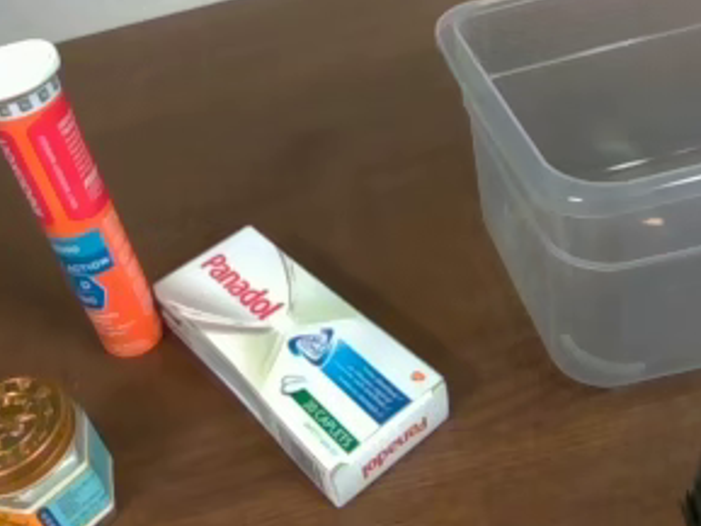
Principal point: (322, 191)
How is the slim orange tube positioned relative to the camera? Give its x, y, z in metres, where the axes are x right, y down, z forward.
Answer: (-0.101, -0.036, 0.255)
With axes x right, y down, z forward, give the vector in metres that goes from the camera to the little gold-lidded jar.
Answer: (-0.090, 0.081, 0.243)
